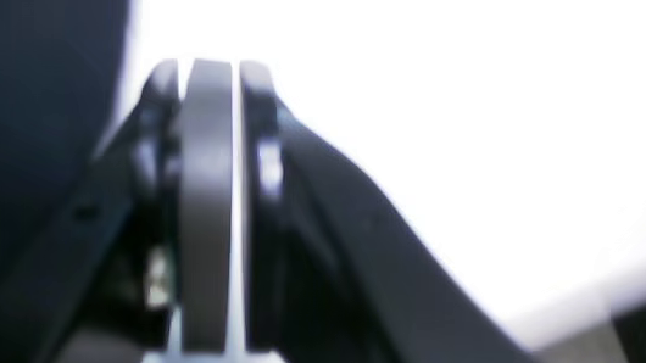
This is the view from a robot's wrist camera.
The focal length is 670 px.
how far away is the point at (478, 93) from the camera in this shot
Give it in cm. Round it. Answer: It's 21 cm away.
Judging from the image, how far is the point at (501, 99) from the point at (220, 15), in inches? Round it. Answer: approx 3 in
